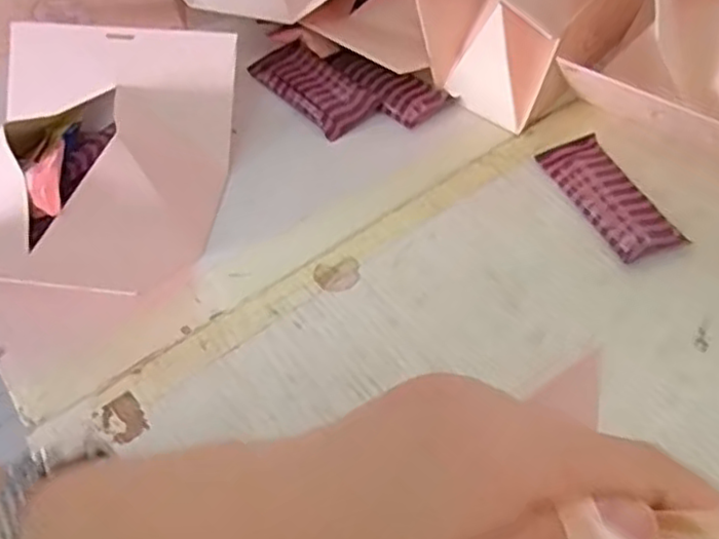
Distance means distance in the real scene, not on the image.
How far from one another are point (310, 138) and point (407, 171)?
0.235 feet

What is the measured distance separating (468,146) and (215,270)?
0.186 meters

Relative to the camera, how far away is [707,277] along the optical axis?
40.3 cm

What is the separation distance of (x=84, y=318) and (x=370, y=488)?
0.833ft

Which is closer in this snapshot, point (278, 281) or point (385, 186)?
point (278, 281)

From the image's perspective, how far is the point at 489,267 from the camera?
0.414 m

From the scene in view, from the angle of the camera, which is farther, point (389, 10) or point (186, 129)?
point (389, 10)

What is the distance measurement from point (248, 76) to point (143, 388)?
24.2cm

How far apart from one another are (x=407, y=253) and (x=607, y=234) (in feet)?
0.384

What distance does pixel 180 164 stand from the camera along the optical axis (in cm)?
43.4

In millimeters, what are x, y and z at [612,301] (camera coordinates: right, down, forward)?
(140, 18, 397)

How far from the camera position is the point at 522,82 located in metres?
0.460

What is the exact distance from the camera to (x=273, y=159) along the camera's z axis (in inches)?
18.47

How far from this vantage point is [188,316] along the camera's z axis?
39.9cm

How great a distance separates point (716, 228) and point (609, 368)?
0.120 m

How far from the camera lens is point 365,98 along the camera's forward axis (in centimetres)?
49.0

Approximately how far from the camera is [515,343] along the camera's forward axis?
384 millimetres

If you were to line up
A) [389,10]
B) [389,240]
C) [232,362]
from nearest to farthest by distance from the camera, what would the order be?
[232,362], [389,240], [389,10]

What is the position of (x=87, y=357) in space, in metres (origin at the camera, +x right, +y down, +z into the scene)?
(-0.145, 0.047, 0.380)

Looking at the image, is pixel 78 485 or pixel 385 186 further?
pixel 385 186

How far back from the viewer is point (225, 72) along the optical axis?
1.481 feet

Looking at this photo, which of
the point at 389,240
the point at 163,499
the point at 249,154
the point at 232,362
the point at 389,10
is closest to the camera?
the point at 163,499

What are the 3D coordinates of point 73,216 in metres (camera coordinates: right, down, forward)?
(-0.158, -0.030, 0.393)
